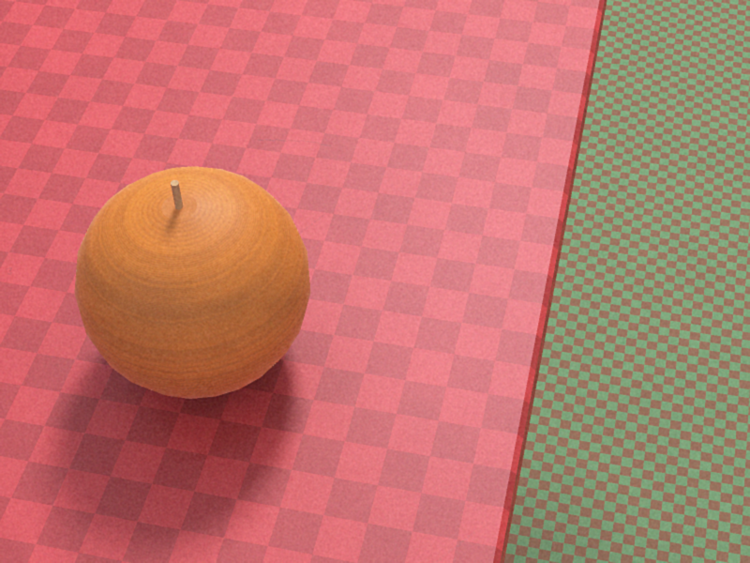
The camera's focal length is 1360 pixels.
### Could you tell me how far apart the point at 10,166 and the point at 285,186 really are?
Straight line: 11 cm.

### Depth estimate for the point at 99,342, please.
The depth is 42 cm.

### What distance is the point at 158,238 from the camera at?
The depth is 41 cm.

### Estimate the distance between the camera and the point at 10,166.
The point at 10,166 sits about 53 cm away.

### How far off is the point at 178,219 from the point at 228,380?
5 cm

### Roughly how much farther back than the point at 178,219 is the point at 285,186?
Depth difference is 11 cm.

### is the point at 228,380 further away than 80 cm from cam
Reply YES or NO.
NO

### camera to the point at 499,190 distance pls
51 cm or so.

